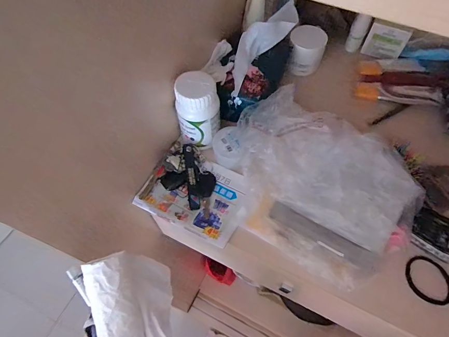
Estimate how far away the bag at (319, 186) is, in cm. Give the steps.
Edge pixels: (252, 105), (409, 230)
Real size ≈ 23.8 cm
Size in the image = √((409 - 252)² + (230 - 105)²) = 201 px
Focal length ≈ 300 px
Depth = focal length × real size / size in the image = 300 × 23.8 / 201 = 35.5 cm
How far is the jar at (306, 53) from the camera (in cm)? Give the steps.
Edge pixels: (307, 24), (307, 75)
Real size ≈ 8.3 cm
Size in the image = 75 - 24 = 51 px
Depth = focal length × real size / size in the image = 300 × 8.3 / 51 = 48.8 cm
